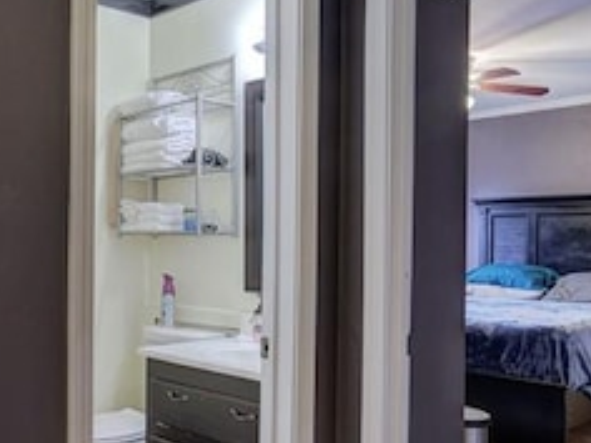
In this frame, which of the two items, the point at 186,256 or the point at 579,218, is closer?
the point at 186,256

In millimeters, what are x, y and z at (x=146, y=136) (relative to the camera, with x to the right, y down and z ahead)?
(-714, -396, 3245)

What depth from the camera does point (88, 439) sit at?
4.73 feet

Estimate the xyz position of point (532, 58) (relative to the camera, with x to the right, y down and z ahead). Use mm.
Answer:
(1599, -1123, 5246)

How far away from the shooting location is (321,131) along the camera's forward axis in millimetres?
2043

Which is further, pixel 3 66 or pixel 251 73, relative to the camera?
pixel 251 73

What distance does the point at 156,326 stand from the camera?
3332mm

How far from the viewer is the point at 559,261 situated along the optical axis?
21.3ft

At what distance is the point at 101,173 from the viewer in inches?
133

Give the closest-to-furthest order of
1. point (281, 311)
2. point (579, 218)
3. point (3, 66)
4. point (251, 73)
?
point (3, 66) < point (281, 311) < point (251, 73) < point (579, 218)

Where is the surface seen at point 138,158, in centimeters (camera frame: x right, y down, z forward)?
(-75, -29, 325)

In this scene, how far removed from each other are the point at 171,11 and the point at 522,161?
4.40 m

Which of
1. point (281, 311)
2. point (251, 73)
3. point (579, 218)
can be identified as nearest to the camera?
point (281, 311)

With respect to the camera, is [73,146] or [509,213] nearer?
[73,146]

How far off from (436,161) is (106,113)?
5.43ft

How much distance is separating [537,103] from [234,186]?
14.8ft

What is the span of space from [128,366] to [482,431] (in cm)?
164

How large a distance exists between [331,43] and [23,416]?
1.33m

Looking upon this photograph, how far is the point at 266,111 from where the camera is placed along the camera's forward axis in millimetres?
2037

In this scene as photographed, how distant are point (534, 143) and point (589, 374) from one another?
313 cm

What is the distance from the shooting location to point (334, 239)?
2071 millimetres

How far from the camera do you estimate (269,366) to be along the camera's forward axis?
1.99m

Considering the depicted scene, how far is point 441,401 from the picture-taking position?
8.39ft
